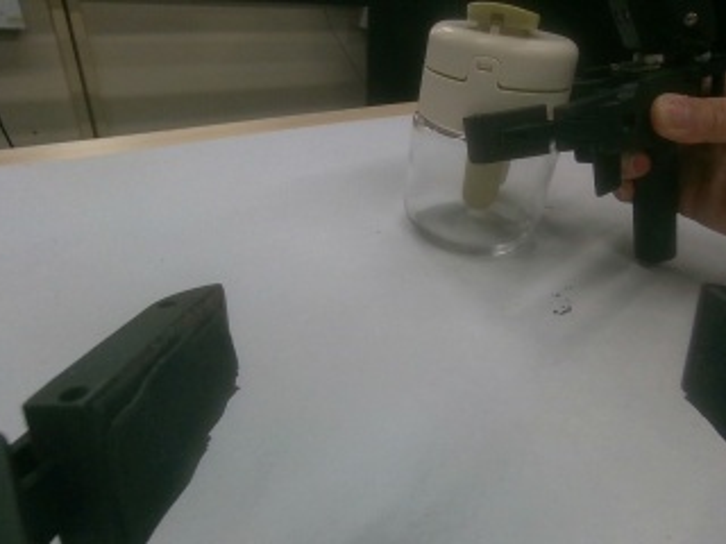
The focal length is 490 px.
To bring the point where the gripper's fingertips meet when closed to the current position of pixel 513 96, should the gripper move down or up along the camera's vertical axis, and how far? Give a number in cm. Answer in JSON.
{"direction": "up", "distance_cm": 9.0}

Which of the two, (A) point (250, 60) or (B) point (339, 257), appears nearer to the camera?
(B) point (339, 257)

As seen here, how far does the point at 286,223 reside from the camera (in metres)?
0.30

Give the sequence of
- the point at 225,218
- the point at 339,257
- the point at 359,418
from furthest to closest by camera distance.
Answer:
the point at 225,218
the point at 339,257
the point at 359,418

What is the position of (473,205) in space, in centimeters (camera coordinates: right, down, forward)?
(6.0, -3.6, 26.2)

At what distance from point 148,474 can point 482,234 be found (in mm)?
231

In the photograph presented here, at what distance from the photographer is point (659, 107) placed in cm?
20.1

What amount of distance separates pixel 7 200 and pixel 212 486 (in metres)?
0.24

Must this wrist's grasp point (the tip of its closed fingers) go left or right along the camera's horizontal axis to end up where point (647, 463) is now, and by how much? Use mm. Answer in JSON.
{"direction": "right", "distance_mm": 80}

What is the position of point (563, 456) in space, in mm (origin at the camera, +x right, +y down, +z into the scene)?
(70, 65, 166)

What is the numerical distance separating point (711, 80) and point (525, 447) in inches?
7.68

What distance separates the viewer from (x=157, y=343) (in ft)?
0.24

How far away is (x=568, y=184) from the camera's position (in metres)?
0.39

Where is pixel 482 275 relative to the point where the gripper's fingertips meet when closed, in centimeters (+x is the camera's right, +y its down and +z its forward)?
(4.4, -0.5, 15.2)

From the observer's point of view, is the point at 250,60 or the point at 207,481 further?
the point at 250,60

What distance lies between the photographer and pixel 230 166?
36.8cm

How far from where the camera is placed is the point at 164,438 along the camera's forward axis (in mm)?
71

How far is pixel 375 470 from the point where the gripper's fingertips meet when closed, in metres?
0.08

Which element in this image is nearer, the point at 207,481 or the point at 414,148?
the point at 207,481

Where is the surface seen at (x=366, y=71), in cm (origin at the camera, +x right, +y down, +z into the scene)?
(1.6, -76.3, 186.6)

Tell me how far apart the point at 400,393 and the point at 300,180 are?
0.21 metres

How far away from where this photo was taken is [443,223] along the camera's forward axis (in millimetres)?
274

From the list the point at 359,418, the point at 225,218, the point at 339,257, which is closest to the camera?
the point at 359,418

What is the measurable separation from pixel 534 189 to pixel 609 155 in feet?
0.15

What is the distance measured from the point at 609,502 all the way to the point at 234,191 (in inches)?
10.87

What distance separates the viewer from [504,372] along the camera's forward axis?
200 millimetres

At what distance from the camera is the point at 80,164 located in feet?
1.16
